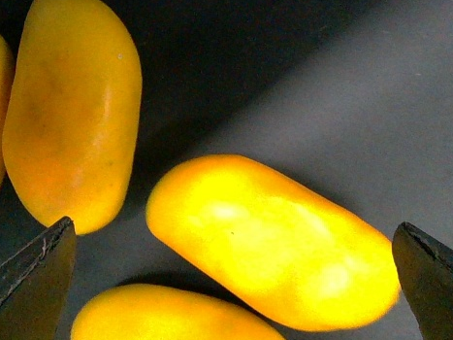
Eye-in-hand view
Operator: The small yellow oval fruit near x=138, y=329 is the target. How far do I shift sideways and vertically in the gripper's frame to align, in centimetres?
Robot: Left 3.7 cm, down 8.8 cm.
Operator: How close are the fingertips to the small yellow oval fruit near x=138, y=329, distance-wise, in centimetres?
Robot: 10.0 cm.
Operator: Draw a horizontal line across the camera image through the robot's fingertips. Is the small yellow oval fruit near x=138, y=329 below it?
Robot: Yes.
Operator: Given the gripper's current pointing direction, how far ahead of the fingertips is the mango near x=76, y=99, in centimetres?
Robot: 7.9 cm.
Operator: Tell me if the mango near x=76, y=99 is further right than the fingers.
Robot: No.
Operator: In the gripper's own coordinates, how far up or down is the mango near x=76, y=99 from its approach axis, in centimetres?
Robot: Up 0.4 cm.
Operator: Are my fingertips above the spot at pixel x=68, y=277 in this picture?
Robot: Yes.
